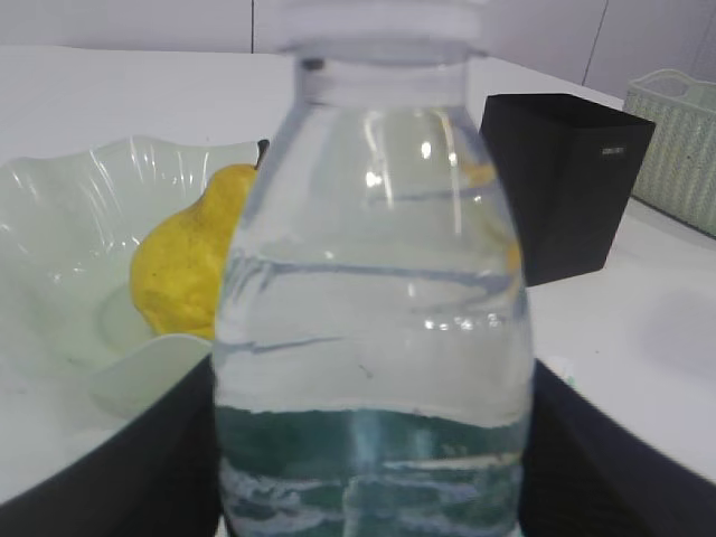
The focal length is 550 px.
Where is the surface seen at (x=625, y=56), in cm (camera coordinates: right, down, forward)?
(60.7, -44.0, 126.3)

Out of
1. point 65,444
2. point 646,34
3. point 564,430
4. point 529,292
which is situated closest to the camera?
point 564,430

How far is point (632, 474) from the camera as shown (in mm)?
75

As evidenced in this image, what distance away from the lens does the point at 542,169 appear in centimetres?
32.3

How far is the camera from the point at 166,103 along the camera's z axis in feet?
1.947

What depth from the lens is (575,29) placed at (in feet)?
3.838

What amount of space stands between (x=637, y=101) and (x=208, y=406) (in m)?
0.503

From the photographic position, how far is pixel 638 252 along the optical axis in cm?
41.6

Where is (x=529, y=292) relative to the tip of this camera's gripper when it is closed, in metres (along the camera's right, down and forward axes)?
(0.106, -0.005, 0.229)

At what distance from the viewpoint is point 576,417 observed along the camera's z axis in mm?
91

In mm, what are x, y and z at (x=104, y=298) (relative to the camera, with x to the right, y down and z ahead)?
(-129, 24, 281)

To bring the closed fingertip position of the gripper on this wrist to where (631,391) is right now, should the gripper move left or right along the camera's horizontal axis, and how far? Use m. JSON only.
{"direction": "right", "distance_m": 0.135}

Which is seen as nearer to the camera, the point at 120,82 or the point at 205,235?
the point at 205,235

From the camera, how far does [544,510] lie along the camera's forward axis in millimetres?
96

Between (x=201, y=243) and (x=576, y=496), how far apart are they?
0.188m

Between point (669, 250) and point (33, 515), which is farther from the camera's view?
point (669, 250)

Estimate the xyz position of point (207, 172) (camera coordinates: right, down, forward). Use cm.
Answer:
(-9.5, -4.9, 34.6)

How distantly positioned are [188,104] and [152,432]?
564 millimetres

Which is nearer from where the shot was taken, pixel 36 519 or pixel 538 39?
pixel 36 519

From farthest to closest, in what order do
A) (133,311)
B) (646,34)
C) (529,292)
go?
(646,34) → (529,292) → (133,311)

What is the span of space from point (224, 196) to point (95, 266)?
4.17 inches

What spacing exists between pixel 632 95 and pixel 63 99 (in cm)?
55.3

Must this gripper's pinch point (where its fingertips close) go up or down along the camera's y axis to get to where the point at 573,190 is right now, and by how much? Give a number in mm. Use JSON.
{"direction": "up", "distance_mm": 67}

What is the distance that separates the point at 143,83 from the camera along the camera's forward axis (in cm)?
65.0

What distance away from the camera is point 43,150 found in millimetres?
445

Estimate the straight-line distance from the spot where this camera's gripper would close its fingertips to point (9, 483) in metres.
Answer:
0.137

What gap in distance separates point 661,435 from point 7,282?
0.307m
